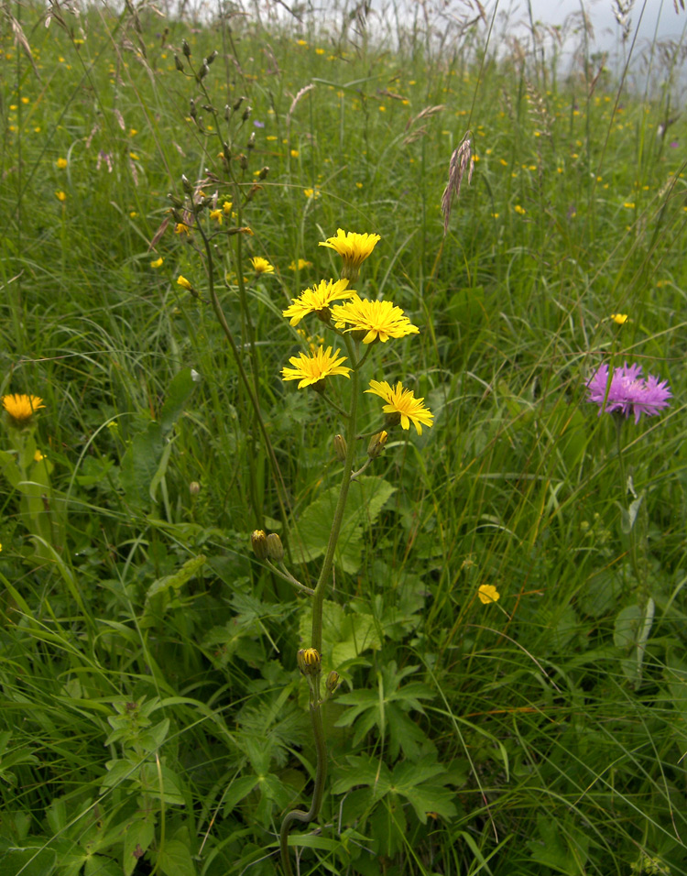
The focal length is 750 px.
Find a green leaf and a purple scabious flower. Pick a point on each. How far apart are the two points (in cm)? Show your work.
Green leaf: pixel (351, 523), depth: about 36.4 cm
Purple scabious flower: pixel (627, 391), depth: about 38.9 cm
Difference in the image plane: about 15.7 cm
Depth difference = 38.9 - 36.4 = 2.5 cm
Distance = sqrt(difference in the image plane^2 + depth difference^2) = sqrt(15.7^2 + 2.5^2) = 15.9 cm
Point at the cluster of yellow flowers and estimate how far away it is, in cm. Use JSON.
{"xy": [358, 327], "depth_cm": 22.4}
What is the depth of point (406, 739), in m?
0.29
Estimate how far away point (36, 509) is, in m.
0.36
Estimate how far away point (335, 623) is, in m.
0.34
